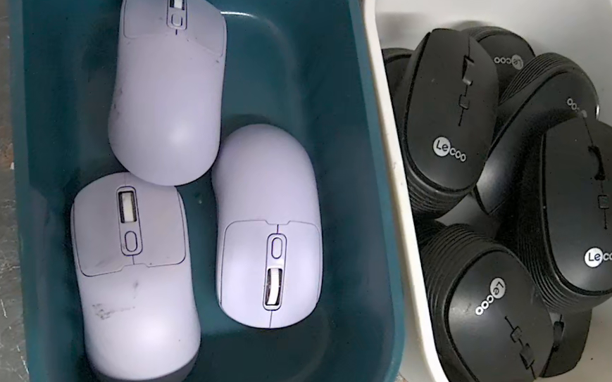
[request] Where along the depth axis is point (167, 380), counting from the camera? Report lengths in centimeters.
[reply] The camera is 22.3 centimetres from point (167, 380).
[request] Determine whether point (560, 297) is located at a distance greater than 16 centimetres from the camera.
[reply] yes
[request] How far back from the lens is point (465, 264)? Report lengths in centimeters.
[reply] Around 24.3 centimetres.
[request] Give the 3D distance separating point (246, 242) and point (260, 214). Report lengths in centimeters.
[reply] Roughly 1.5 centimetres in a straight line.
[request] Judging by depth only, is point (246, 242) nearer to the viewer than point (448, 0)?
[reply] yes
